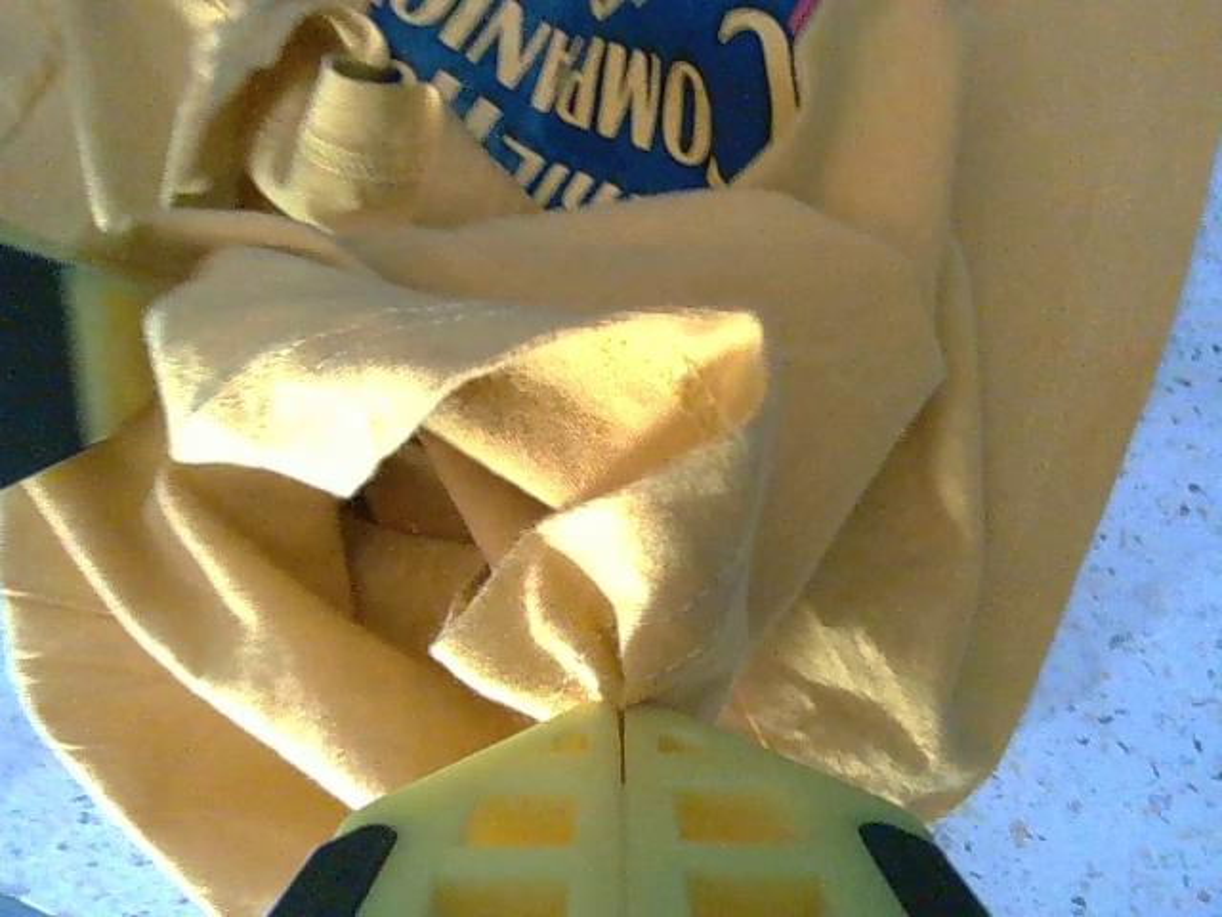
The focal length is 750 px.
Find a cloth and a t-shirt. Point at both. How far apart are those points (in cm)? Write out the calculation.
Cloth: pixel (753, 453), depth ≈ 9.2 cm
T-shirt: pixel (604, 100), depth ≈ 19.3 cm
Difference in the image plane ≈ 9.6 cm
Depth difference = 19.3 - 9.2 = 10.1 cm
Straight-line distance = sqrt(difference in the image plane^2 + depth difference^2) = sqrt(9.6^2 + 10.1^2) = 13.9 cm
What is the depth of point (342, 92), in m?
0.185
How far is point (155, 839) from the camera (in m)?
0.157
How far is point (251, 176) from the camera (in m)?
0.226
